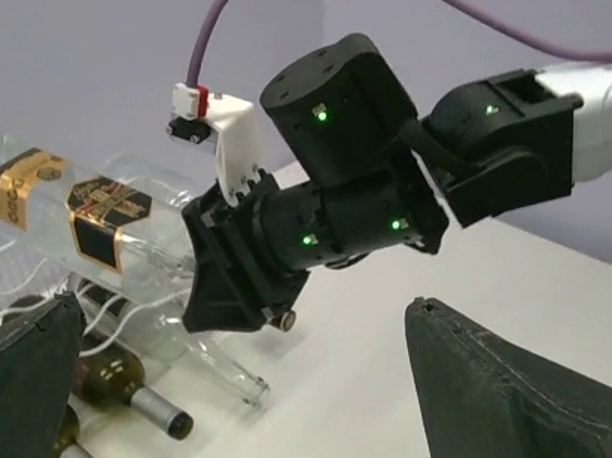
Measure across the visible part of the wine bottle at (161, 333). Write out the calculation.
Real size: about 25.2 cm
Edge pixels: (78, 294), (265, 382)
Size in the image = sqrt((265 - 78)^2 + (382 - 294)^2) = 207 px
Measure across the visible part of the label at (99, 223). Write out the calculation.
Real size: about 6.4 cm
Edge pixels: (84, 255), (119, 183)
Size in the image = sqrt((119 - 84)^2 + (255 - 183)^2) = 80 px
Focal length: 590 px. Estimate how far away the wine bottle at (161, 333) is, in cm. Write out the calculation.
Depth = focal length * real size / size in the image = 590 * 25.2 / 207 = 71.8 cm
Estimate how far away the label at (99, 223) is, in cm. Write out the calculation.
Depth = focal length * real size / size in the image = 590 * 6.4 / 80 = 47.2 cm
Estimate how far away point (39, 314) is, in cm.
12.6
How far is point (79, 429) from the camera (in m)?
0.613
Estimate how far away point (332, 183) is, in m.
0.334
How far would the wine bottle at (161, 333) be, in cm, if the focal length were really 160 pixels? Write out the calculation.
Depth = focal length * real size / size in the image = 160 * 25.2 / 207 = 19.5 cm
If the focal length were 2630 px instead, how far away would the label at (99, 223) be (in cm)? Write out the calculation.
Depth = focal length * real size / size in the image = 2630 * 6.4 / 80 = 210.4 cm
